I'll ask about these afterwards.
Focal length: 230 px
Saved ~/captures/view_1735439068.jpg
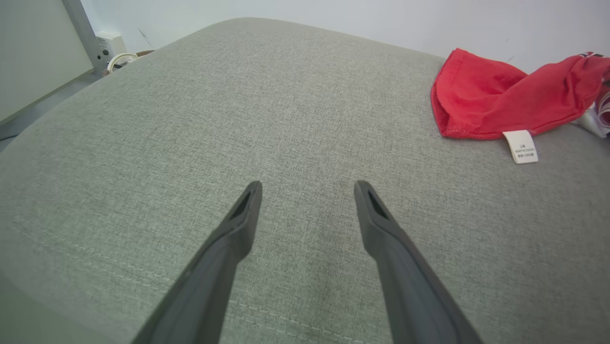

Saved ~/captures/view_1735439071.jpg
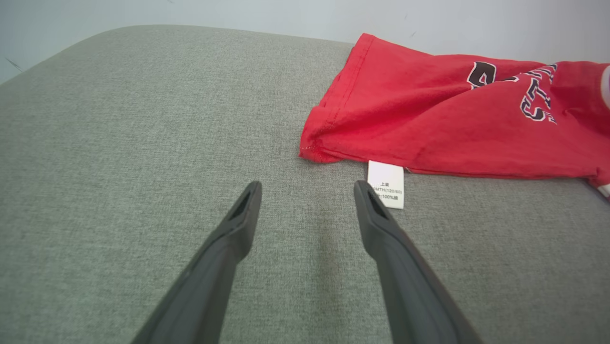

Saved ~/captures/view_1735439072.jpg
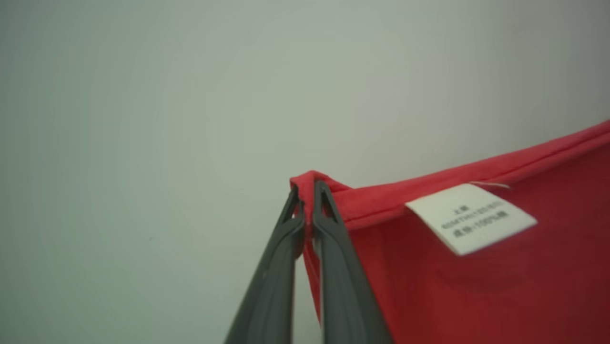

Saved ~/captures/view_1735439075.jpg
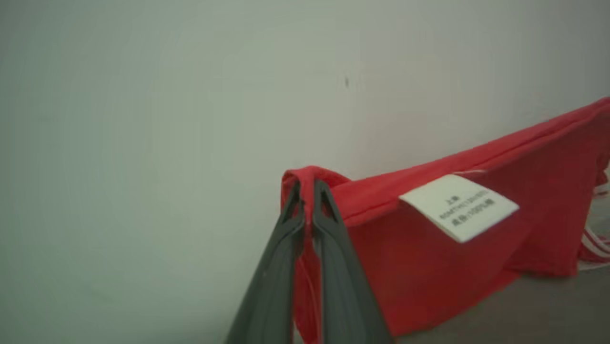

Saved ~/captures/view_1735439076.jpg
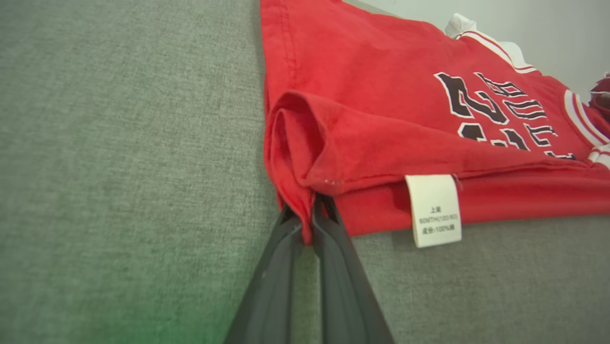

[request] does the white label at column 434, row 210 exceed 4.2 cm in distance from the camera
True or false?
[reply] true
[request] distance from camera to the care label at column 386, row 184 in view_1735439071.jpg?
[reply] around 16.3 cm
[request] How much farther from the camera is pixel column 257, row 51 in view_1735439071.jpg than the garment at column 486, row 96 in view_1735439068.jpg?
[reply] 4.4 cm
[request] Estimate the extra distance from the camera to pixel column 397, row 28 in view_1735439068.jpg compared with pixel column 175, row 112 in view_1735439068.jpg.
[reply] around 33.0 cm
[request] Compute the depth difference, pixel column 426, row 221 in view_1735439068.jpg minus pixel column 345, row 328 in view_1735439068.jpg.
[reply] around 3.6 cm
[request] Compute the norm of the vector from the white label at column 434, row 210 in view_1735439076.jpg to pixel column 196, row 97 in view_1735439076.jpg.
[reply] around 12.5 cm
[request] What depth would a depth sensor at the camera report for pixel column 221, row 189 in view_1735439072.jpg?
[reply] around 40.7 cm
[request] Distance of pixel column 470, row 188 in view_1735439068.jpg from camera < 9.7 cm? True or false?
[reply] false
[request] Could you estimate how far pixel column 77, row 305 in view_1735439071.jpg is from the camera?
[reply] around 10.9 cm
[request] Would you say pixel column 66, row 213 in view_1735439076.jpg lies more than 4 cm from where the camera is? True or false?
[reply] true
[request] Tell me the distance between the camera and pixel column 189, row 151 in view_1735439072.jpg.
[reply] around 39.3 cm
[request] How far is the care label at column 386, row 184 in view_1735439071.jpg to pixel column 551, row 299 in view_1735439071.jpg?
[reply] around 12.6 cm
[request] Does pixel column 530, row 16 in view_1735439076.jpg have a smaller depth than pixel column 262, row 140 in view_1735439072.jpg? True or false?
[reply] false
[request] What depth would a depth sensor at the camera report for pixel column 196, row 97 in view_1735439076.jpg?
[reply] around 11.5 cm
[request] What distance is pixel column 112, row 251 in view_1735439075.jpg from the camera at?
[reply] around 29.9 cm
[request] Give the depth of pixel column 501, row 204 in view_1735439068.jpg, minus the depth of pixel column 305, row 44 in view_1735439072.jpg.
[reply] -25.2 cm
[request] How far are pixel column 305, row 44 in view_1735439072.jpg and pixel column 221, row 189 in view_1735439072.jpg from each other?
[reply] around 30.1 cm
